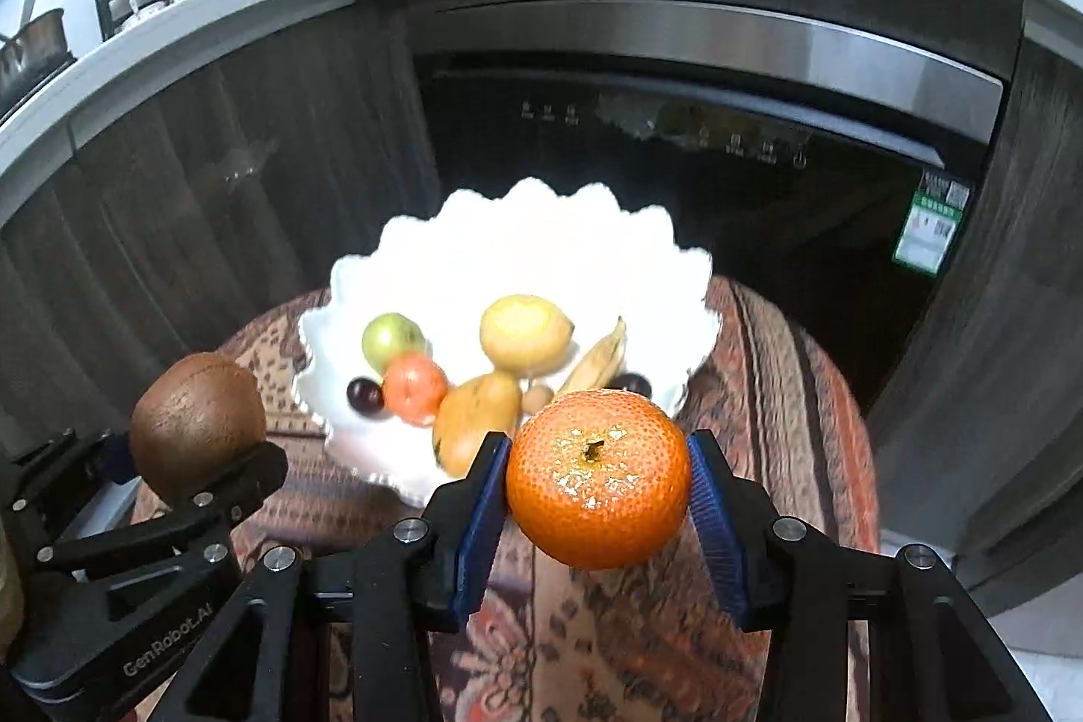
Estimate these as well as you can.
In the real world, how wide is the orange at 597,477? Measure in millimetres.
Maybe 42 mm.

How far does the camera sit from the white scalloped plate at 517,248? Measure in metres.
Roughly 0.382 m from the viewpoint.

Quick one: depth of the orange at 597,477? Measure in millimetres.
It's roughly 95 mm from the lens.

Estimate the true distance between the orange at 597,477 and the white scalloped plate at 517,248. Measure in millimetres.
Straight line: 309 mm.

